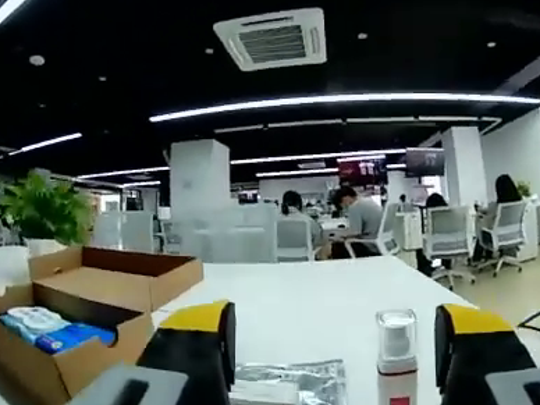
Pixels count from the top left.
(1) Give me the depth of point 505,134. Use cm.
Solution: 391.4
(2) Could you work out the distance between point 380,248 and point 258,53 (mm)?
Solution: 2176
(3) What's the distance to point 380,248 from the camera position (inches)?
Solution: 94.5
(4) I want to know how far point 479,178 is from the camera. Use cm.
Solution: 401.5
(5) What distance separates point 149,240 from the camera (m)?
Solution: 1.987
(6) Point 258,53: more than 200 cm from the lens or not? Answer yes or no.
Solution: yes
